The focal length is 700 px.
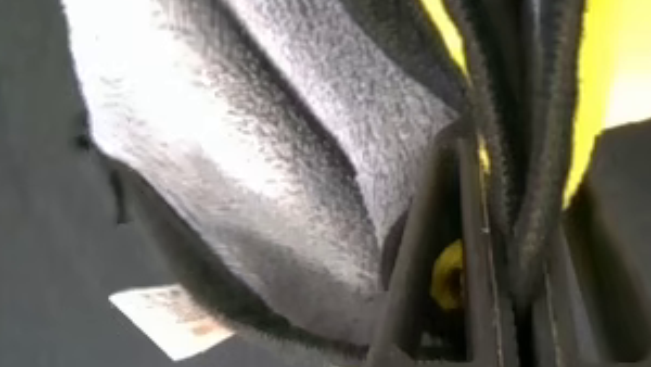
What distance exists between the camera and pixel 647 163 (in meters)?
0.215

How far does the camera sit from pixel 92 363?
337 mm

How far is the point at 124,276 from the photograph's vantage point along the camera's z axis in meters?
0.306

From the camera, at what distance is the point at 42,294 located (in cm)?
32.7

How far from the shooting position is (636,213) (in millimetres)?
223

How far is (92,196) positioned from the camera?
0.959ft

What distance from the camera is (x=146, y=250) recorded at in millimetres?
296

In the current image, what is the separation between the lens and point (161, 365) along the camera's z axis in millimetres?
324

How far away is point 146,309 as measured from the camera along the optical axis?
311 mm
